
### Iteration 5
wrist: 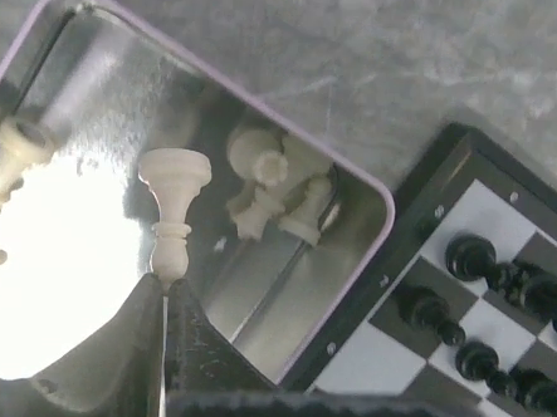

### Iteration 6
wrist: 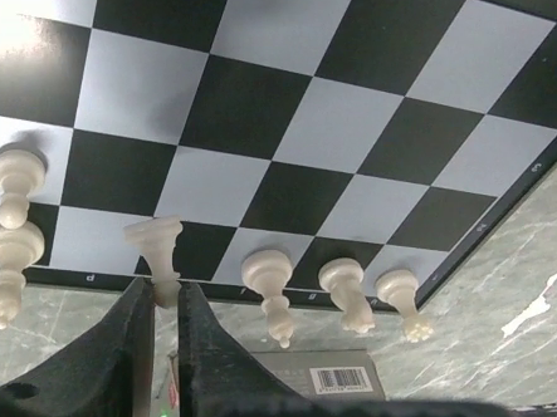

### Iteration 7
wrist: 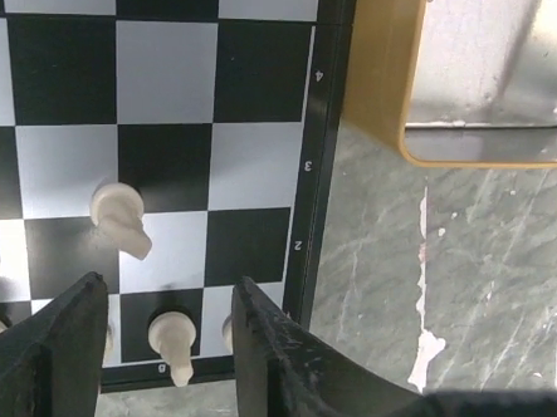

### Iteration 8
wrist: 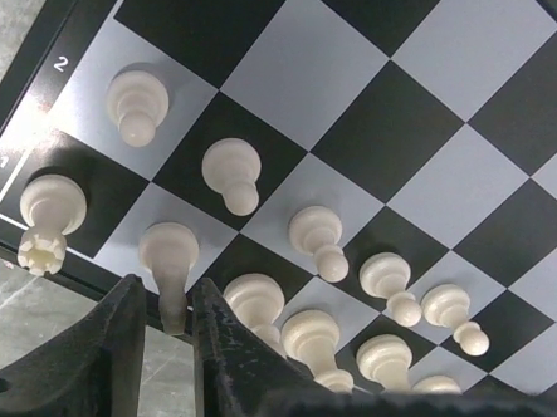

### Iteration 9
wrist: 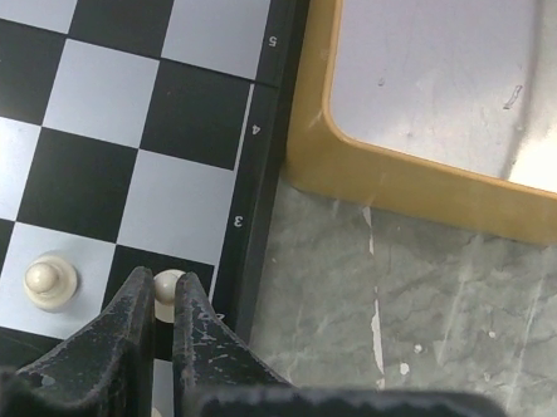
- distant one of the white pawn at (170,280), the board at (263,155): The board
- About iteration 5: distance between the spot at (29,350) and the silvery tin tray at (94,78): 11 cm
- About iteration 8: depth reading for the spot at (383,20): 14 cm
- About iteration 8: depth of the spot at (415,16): 14 cm
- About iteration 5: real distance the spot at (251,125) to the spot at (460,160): 7 cm
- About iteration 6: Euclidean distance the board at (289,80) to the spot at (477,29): 5 cm
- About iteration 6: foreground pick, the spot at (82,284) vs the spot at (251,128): The spot at (251,128)
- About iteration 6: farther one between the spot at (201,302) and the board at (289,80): The board at (289,80)
